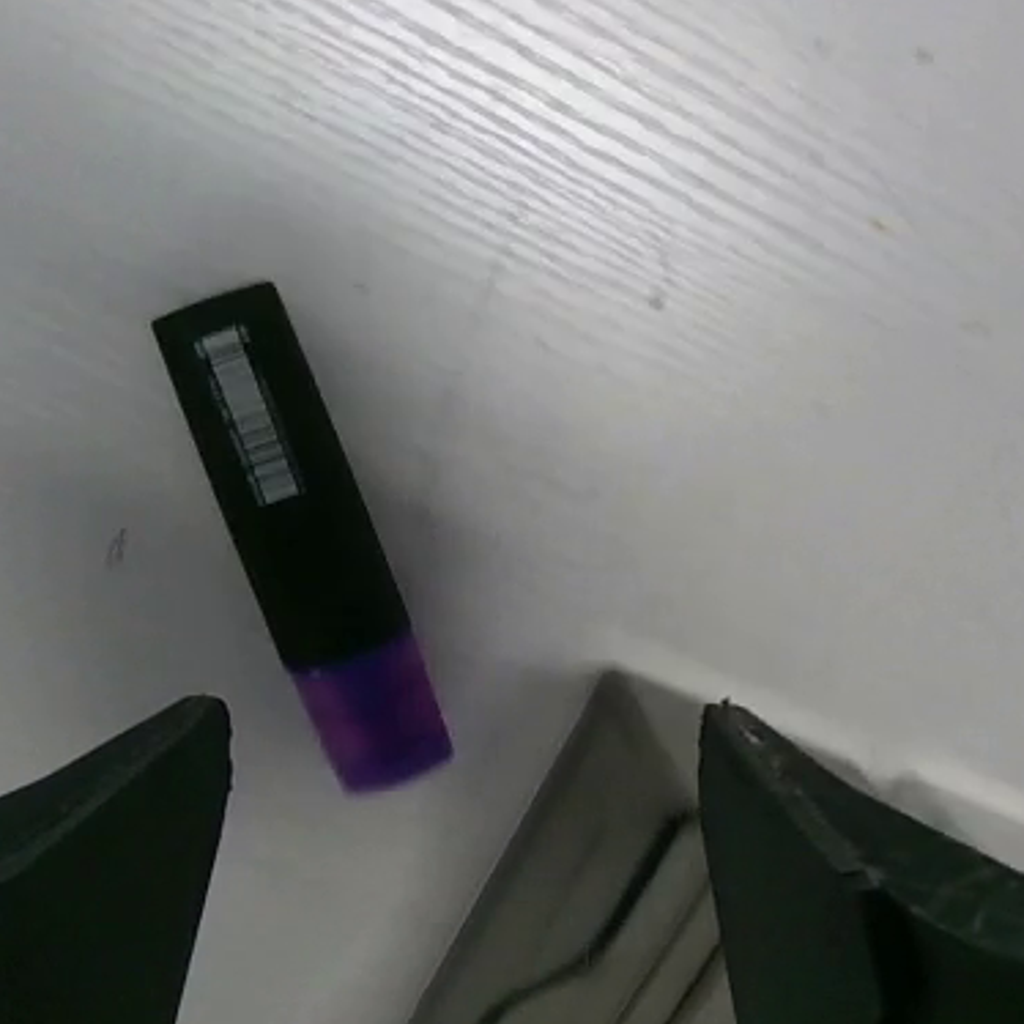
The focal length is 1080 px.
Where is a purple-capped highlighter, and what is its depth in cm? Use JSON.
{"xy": [239, 373], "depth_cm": 19.5}
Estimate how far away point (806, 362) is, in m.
0.22
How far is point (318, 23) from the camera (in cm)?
18.5
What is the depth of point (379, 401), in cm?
21.1
